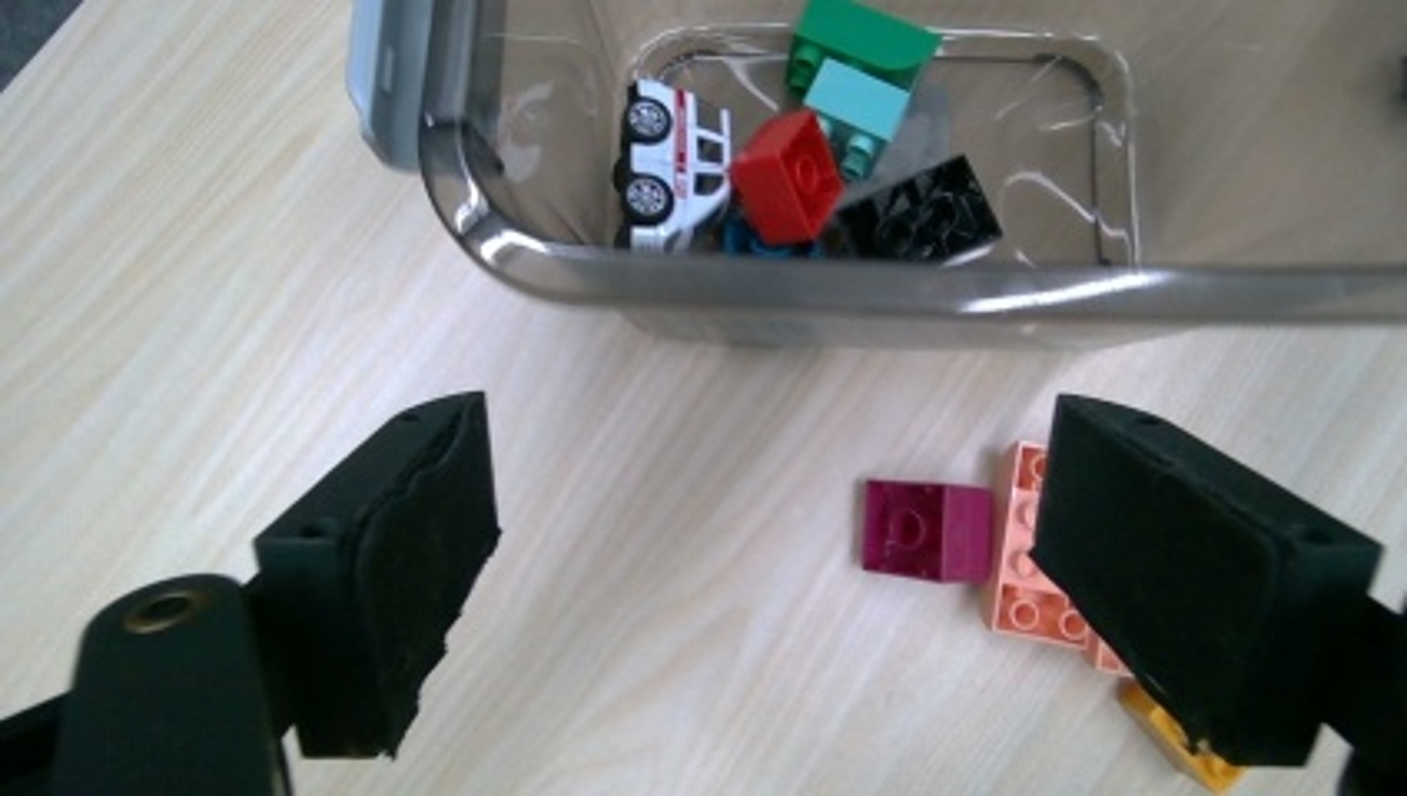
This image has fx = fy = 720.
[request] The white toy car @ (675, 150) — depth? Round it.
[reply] Approx. 23 centimeters.
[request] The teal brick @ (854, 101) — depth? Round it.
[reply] Approx. 24 centimeters.
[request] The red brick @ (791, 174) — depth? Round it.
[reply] Approx. 23 centimeters.
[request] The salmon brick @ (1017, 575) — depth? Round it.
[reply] Approx. 24 centimeters.
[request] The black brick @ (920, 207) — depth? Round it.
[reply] Approx. 24 centimeters.
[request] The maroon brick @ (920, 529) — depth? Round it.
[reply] Approx. 24 centimeters.
